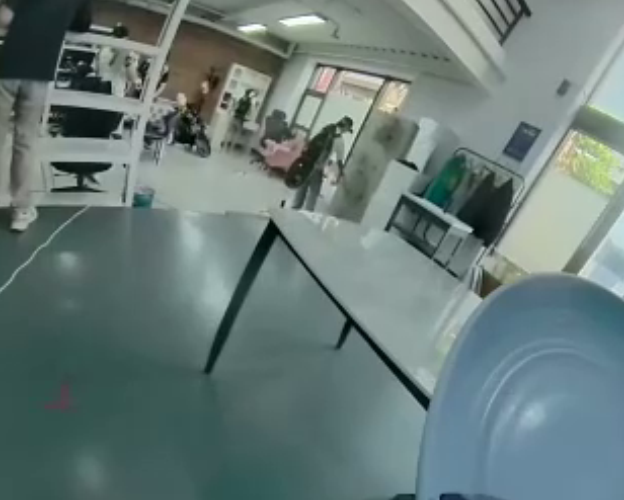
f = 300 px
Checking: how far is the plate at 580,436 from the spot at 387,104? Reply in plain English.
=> Taking depth into account, the plate at 580,436 and the spot at 387,104 are 5.45m apart.
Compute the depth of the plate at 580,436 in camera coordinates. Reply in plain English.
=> Relative to the camera, the plate at 580,436 sits at a depth of 0.10m.
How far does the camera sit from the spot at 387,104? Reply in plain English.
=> The spot at 387,104 appears at a camera distance of 4.88m.
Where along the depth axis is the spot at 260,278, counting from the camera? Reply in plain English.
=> From where the picture was taken, the spot at 260,278 is about 2.03m away.
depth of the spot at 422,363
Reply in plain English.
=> The picture puts the spot at 422,363 at a depth of 0.48m.
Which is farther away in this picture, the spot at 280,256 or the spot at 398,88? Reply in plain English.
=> Of the spot at 280,256 and the spot at 398,88, the one farther from the camera is the spot at 398,88.
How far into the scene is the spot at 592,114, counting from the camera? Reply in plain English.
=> The depth of the spot at 592,114 is 2.53m.
